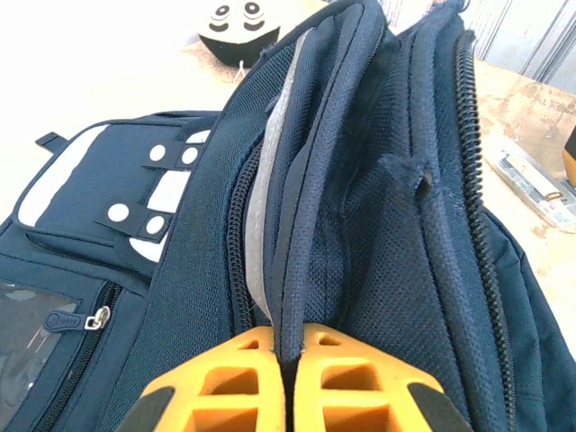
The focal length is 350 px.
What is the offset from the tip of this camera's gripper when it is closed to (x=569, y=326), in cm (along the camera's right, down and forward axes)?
(25.2, 6.4, 21.9)

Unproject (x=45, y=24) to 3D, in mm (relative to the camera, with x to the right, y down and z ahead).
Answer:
(-317, -253, 463)

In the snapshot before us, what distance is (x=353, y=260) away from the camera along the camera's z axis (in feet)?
0.317

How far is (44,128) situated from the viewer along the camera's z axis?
1.502 ft

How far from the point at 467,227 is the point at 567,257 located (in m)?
0.370

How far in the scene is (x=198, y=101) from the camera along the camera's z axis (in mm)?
506

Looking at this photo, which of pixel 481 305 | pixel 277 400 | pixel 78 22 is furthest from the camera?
pixel 78 22

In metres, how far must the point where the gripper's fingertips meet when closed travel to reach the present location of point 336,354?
0.023

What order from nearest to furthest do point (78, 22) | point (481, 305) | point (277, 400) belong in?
point (277, 400)
point (481, 305)
point (78, 22)

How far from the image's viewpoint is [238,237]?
0.111 m

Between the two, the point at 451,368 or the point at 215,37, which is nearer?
the point at 451,368

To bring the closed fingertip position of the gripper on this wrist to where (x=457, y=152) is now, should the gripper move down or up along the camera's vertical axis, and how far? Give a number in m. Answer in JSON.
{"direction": "up", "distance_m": 0.050}

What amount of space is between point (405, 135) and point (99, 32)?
583 mm

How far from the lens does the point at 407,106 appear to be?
0.286 ft

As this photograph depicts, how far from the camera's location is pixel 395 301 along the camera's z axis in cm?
8.3

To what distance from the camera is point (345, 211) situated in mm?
100

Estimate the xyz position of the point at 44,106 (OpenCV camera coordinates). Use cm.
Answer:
(-33.5, -15.2, 48.6)

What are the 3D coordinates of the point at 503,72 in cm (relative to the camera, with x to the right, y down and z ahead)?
(36.9, -24.2, 58.9)

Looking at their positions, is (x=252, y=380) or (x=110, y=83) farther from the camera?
(x=110, y=83)

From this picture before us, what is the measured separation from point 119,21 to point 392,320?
612 mm

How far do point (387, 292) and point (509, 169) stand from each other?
0.442 metres

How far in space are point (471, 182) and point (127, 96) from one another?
0.530m

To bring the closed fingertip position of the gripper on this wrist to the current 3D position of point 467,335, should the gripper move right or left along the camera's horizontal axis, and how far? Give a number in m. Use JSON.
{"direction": "right", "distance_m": 0.036}

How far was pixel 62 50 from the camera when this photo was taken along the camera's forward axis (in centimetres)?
49.4

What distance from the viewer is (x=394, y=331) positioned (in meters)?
0.082

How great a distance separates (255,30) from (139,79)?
0.191 metres
